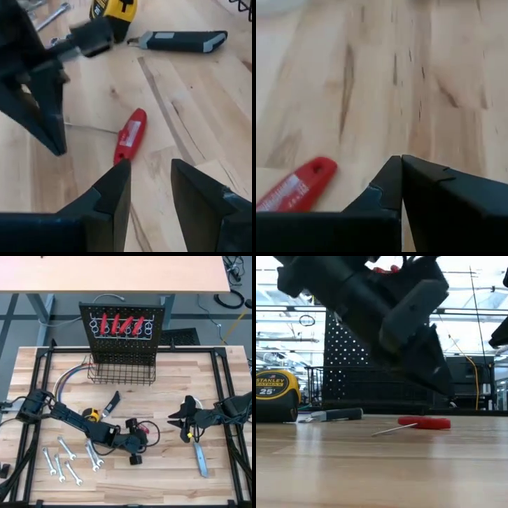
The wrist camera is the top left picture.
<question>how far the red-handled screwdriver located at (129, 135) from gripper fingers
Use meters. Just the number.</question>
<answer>0.149</answer>
